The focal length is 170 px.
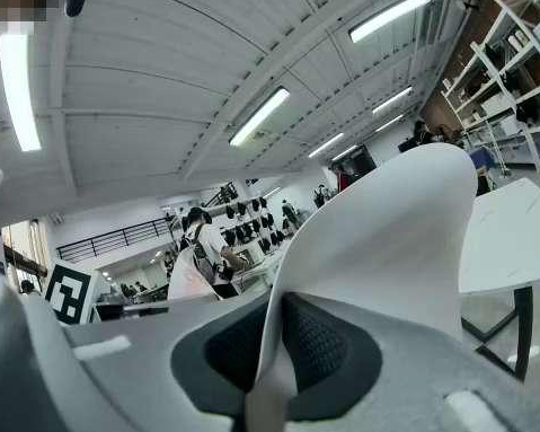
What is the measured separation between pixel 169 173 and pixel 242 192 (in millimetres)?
1747

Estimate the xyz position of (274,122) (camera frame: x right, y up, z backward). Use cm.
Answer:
(6.6, 178.9, -297.8)

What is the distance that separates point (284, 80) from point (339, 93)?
140.8 centimetres

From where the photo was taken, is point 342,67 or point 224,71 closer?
point 224,71

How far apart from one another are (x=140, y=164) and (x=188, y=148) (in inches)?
33.04

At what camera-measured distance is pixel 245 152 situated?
3.680 meters

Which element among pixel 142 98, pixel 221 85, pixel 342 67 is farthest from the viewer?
pixel 342 67

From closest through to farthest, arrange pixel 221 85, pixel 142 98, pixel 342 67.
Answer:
pixel 142 98 → pixel 221 85 → pixel 342 67

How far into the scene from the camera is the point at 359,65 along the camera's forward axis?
204.3cm

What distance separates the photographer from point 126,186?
2578mm

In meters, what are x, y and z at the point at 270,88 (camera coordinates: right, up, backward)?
(-0.028, 1.819, -2.069)

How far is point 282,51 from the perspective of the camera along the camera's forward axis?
4.518 feet

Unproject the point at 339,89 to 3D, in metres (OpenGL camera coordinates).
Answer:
(1.308, 2.425, -2.605)

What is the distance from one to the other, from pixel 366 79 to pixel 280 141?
2.261 meters

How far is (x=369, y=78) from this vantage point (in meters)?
2.280

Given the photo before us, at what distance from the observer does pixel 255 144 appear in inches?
138.99

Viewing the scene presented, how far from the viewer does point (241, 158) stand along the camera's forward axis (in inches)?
152.41

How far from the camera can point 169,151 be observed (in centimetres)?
245.8

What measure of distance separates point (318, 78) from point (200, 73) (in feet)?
5.952

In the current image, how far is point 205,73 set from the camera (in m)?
1.459

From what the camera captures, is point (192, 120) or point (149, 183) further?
point (149, 183)

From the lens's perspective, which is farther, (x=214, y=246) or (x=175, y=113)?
(x=175, y=113)

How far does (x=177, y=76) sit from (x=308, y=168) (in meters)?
4.071
